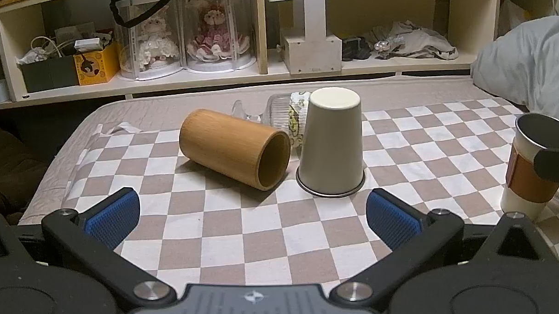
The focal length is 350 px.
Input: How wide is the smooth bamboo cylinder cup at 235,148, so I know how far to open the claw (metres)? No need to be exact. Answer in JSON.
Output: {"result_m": 0.07}
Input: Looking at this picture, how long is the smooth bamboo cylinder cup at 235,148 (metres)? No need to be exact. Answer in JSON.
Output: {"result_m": 0.14}
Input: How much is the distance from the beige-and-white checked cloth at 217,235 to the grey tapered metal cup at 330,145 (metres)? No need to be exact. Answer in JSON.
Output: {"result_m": 0.15}
